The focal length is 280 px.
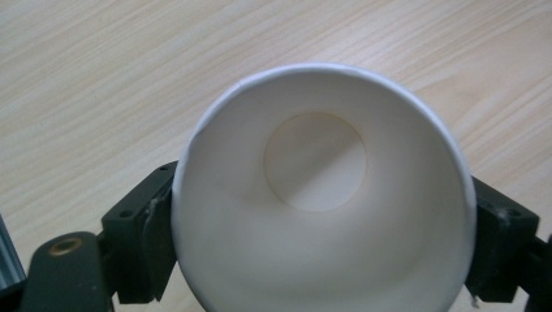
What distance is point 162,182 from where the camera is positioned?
3.05 inches

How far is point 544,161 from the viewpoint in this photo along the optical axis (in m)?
0.161

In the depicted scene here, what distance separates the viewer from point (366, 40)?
0.590 ft

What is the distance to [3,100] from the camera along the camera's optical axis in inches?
7.46

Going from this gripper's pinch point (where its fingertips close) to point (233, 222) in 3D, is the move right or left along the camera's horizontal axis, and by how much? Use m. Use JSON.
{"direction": "left", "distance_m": 0.024}

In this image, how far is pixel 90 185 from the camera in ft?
0.583

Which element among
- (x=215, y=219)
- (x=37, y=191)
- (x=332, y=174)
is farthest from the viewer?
(x=37, y=191)

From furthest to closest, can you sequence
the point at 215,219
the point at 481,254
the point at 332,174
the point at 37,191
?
the point at 37,191 > the point at 332,174 > the point at 215,219 > the point at 481,254

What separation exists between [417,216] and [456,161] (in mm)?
21

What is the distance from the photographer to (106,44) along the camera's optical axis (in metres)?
0.191

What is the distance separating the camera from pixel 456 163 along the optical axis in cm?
6.6

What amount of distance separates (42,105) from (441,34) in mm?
265

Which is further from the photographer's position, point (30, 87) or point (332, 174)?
point (30, 87)

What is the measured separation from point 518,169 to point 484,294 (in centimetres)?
13.5

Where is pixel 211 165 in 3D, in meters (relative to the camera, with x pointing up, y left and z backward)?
(-0.003, 0.019, -0.083)

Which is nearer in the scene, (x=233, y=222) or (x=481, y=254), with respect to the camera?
(x=481, y=254)

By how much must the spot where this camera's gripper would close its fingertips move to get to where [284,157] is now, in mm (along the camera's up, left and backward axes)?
(7, 5, -31)

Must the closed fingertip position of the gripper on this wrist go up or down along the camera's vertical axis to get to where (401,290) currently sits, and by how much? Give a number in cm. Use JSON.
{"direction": "down", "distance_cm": 2.8}

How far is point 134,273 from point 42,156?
0.170m

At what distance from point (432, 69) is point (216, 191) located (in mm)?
158

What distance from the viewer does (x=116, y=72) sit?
188 mm

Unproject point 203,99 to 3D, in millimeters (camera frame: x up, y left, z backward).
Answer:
(36, 47, -181)

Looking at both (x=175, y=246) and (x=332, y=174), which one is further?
(x=332, y=174)

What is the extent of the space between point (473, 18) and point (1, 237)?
1.077 feet

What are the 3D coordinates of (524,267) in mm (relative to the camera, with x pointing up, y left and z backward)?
(-24, -54, -61)

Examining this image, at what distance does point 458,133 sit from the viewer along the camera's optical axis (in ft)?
0.549

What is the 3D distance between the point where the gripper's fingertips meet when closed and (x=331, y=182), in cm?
3.3
